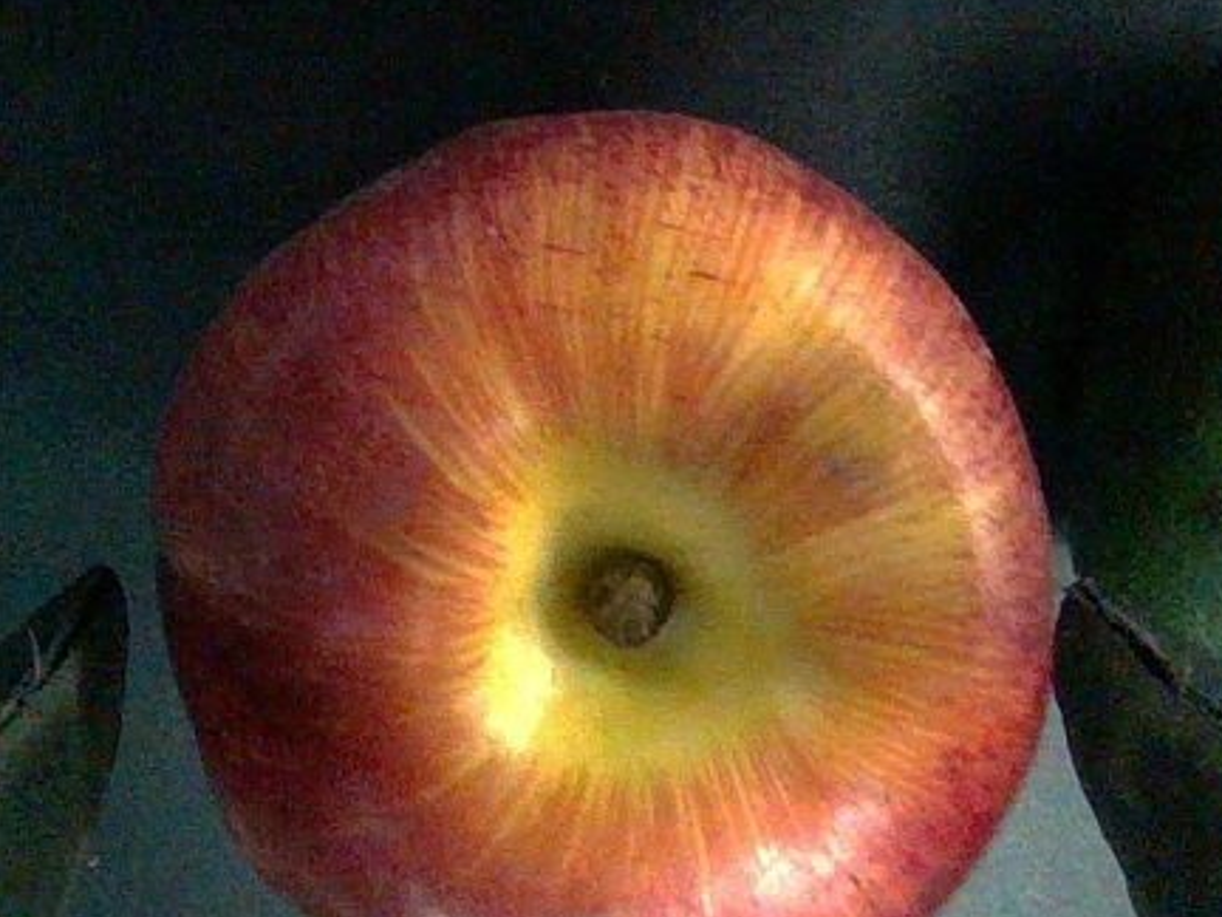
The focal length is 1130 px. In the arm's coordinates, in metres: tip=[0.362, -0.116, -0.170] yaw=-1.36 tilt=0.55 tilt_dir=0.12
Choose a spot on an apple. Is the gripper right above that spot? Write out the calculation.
Apple: at (439, 380)
Going straight down, the gripper lands at: (584, 617)
Error right in the image: about -0.013 m
Error up in the image: about 0.021 m
Image right, in the arm's axes = (cos(yaw), sin(yaw)) = (cos(-1.36), sin(-1.36)) = (0.209, -0.978)
Image up, in the arm's axes = (-sin(yaw), cos(yaw)) = (0.978, 0.209)
Move = error right * image right + error up * image up = -0.013 * (0.209, -0.978) + 0.021 * (0.978, 0.209) = (0.018, 0.017) m
Goal = tip + move = (0.362, -0.116) + (0.018, 0.017) = (0.380, -0.099) m
Length of the move = sqrt(0.018^2 + 0.017^2) = 0.025 m
Lined up (within 0.02 m)? 0.025 >= 0.02, so no
